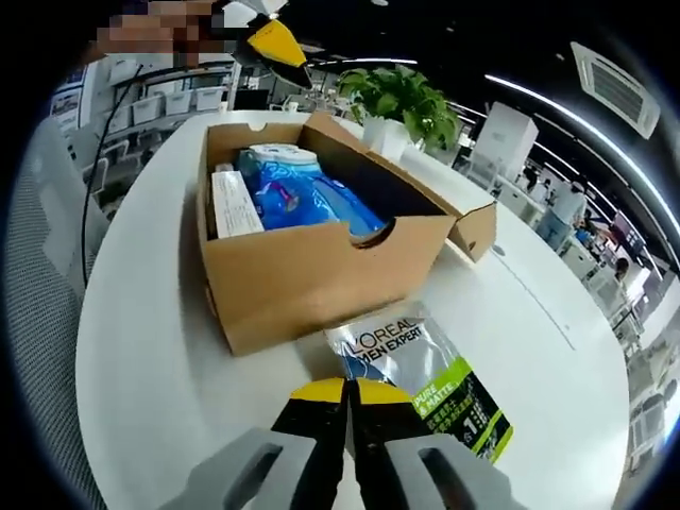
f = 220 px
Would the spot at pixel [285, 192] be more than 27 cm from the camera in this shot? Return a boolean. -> false
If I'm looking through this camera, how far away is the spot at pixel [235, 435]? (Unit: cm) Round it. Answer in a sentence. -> I'd say 9 cm.
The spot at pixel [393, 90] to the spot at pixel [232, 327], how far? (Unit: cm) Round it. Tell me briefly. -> Close to 65 cm.
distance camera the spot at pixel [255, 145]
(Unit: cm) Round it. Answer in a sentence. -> The camera is 28 cm from the spot at pixel [255, 145].
